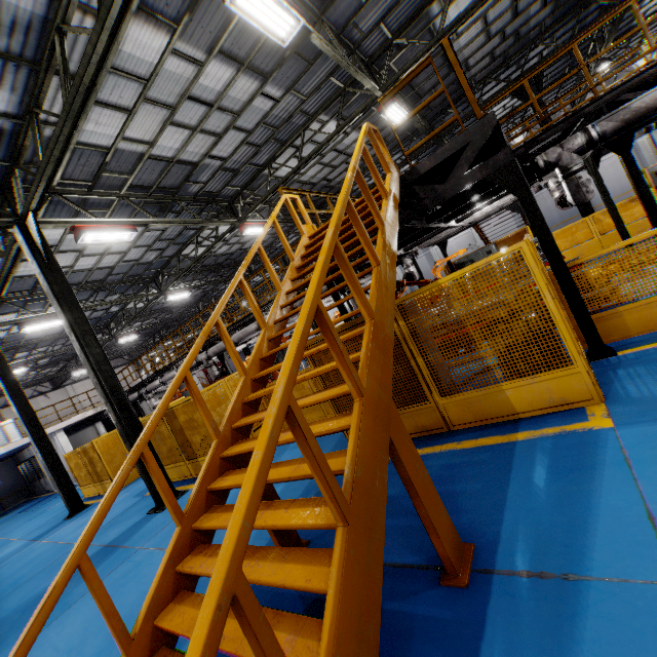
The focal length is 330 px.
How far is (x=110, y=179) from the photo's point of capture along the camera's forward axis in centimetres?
997

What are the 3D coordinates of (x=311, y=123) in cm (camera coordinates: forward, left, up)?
(1181, 61, 736)

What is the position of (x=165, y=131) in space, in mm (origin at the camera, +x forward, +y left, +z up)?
(9227, 4570, 5522)

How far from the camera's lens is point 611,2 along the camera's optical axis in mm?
12438

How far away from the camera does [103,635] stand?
437 cm

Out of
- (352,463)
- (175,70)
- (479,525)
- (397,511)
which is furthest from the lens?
(175,70)

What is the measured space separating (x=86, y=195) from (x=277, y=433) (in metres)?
11.6

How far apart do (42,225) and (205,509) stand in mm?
9375

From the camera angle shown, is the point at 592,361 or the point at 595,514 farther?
the point at 592,361

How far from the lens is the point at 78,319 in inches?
331

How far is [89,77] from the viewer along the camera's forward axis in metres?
5.67

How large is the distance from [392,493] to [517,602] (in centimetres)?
205

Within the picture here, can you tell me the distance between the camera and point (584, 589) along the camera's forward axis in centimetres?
226

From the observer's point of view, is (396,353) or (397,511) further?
(396,353)

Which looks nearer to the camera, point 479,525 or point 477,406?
point 479,525

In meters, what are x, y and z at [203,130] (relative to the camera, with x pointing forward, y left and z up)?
(9.84, 3.73, 5.92)

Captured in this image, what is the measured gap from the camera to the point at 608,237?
13.5 metres

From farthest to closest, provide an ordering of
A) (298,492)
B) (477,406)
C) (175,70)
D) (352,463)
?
1. (175,70)
2. (298,492)
3. (477,406)
4. (352,463)

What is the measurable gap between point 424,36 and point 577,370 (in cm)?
1175

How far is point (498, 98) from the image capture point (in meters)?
8.15

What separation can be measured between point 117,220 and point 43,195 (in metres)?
2.61

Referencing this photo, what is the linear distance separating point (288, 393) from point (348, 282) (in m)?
1.57

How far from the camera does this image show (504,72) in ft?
50.2
